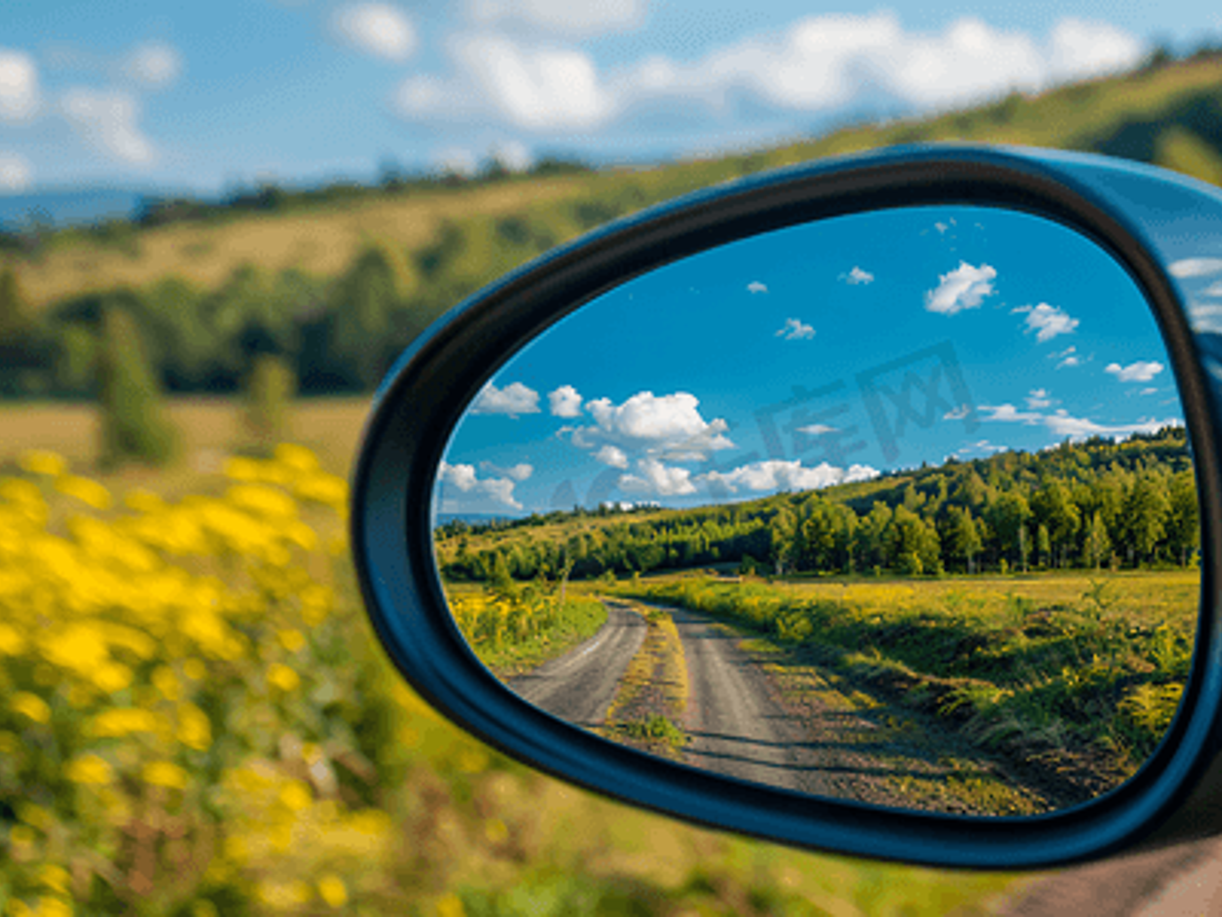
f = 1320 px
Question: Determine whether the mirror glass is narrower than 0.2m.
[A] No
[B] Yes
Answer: B

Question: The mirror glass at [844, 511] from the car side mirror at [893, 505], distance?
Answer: 0.01m.

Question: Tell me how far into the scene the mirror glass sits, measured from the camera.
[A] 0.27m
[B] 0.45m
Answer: A

